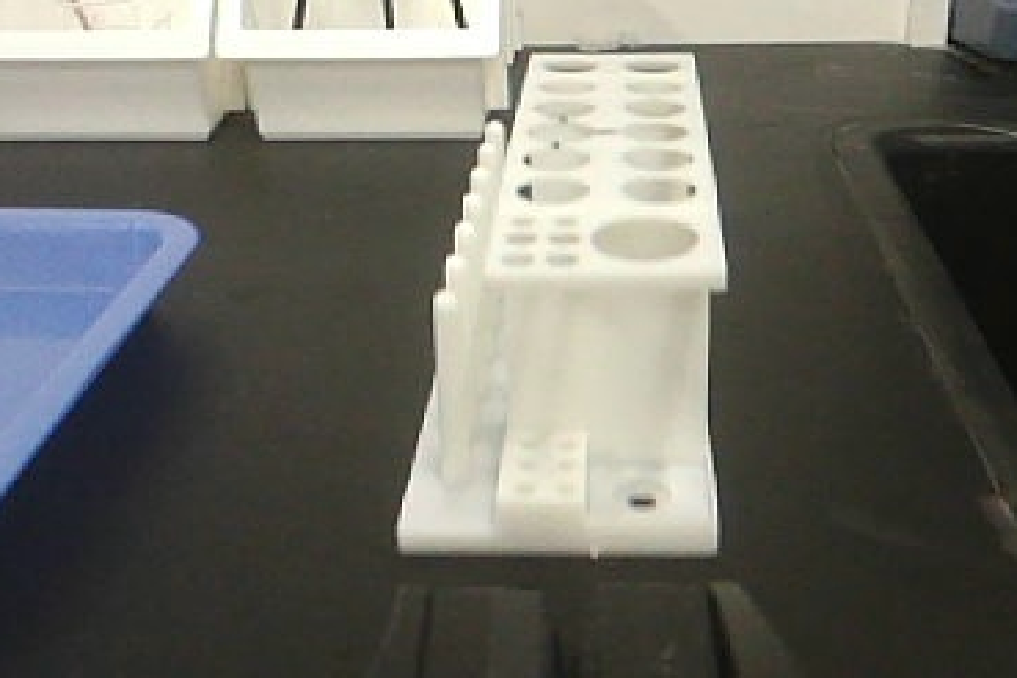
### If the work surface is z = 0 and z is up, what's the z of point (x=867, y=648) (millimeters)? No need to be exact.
0 mm

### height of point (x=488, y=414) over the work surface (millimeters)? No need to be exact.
22 mm

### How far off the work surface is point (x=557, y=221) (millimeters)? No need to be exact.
96 mm

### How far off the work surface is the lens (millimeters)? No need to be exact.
254 mm

